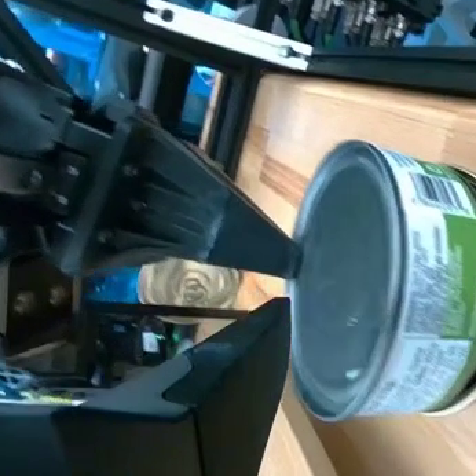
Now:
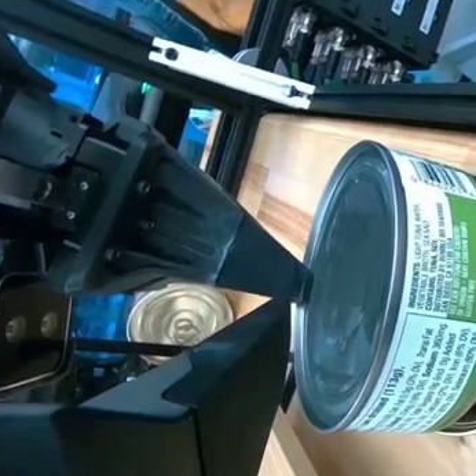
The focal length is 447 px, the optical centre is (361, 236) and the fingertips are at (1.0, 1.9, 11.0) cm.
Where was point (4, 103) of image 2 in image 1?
out of view
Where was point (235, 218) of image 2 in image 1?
[223, 197]
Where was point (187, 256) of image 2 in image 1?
[178, 235]
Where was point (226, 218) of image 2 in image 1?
[214, 197]
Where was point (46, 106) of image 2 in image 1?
[33, 88]
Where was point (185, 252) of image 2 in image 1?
[175, 231]
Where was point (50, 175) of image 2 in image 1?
[37, 163]
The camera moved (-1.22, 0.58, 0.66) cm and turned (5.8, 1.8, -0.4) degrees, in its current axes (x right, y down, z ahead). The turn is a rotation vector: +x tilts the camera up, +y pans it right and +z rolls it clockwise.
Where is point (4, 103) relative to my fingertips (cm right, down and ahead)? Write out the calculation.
In image 1: out of view, so can't triangulate
Estimated depth ≈ 12.5 cm
Right of the camera = (x - centre x) · depth / focal length = (4 - 361) · 12.5 / 447 = -10.0 cm
Down from the camera = (y - centre y) · depth / focal length = (103 - 236) · 12.5 / 447 = -3.7 cm
Offset = (right, down, depth) - fingertips = (-10.0, -3.7, 12.5) - (1.0, 1.9, 11.0) = (-11.0, -5.6, 1.5) cm
Would closing now pinch that exact spot? no
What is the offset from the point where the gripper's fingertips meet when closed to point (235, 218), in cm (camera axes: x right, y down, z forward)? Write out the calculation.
In image 1: (223, 197)
Lens distortion: small
Without the rotation = (223, 197) rotated by (-5.8, -1.8, 0.4) degrees = (208, 241)
Shift in x = 208 - 235 = -27 px
Pixels from centre = 208 - 361 = -153 px
Depth = (focal length · move right - pixels from centre · move ahead) / shift = (447 · (-1.22) - (-153) · 0.66) / (-27) = (-545.34 - (-100.98)) / (-27) = -444.36 / (-27) = 16.5 cm
Right of the camera = (x - centre x) · depth / focal length = (235 - 361) · 16.5 / 447 = -4.7 cm
Down from the camera = (y - centre y) · depth / focal length = (218 - 236) · 16.5 / 447 = -0.7 cm
Offset = (right, down, depth) - fingertips = (-4.7, -0.7, 16.5) - (1.0, 1.9, 11.0) = (-5.7, -2.6, 5.5) cm
Would closing now pinch that exact spot? no
